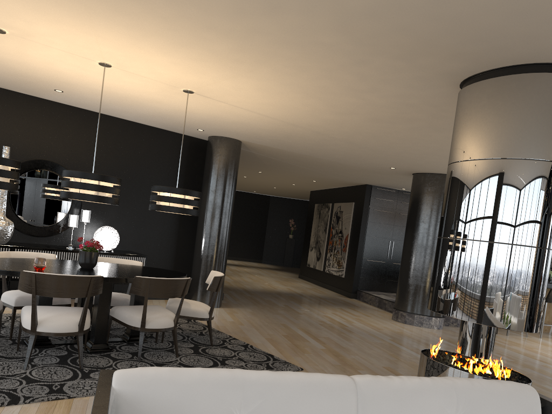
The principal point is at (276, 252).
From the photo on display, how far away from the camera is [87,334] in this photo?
4.48 meters

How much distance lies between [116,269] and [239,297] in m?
4.50

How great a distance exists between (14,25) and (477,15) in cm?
347

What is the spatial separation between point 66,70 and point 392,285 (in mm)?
8782

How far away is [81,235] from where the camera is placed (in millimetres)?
6939

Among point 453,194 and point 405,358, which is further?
point 405,358

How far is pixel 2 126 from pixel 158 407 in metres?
5.87

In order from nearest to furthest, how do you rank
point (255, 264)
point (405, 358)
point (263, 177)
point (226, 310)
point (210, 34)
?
point (210, 34) → point (405, 358) → point (226, 310) → point (263, 177) → point (255, 264)

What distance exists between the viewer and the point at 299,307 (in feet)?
29.3

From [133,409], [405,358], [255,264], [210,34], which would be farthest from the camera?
[255,264]

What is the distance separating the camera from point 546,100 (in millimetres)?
3233

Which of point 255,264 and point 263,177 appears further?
point 255,264

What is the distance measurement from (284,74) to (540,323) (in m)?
2.84

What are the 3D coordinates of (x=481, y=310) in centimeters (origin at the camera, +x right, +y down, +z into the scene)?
(147, 42, 340)

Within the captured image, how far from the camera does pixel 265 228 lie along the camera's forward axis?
19.1m

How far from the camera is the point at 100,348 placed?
4509mm

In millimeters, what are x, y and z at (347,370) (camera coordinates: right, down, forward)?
(759, 1248, 5055)

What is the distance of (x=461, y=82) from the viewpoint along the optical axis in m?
3.80

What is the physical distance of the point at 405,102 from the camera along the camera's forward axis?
4.52 m

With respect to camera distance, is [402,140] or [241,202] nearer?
[402,140]

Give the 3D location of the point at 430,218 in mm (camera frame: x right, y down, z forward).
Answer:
(2742, -602, 8419)

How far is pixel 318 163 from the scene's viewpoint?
9027 mm

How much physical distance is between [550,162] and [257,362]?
313 centimetres
